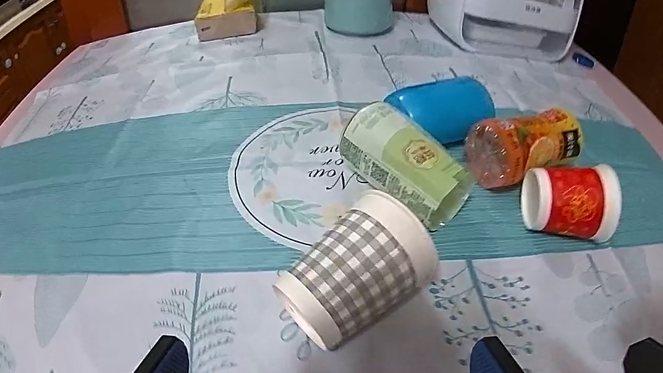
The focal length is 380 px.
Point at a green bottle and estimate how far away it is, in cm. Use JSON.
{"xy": [405, 166], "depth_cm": 27.9}
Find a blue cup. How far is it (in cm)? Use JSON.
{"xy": [442, 110], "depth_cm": 33.6}
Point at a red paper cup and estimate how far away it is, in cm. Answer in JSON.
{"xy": [571, 203], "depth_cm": 26.2}
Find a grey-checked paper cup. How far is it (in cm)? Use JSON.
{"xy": [358, 271], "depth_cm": 21.0}
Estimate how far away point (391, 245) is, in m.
0.215
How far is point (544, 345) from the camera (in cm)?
23.7
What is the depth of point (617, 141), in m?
0.407
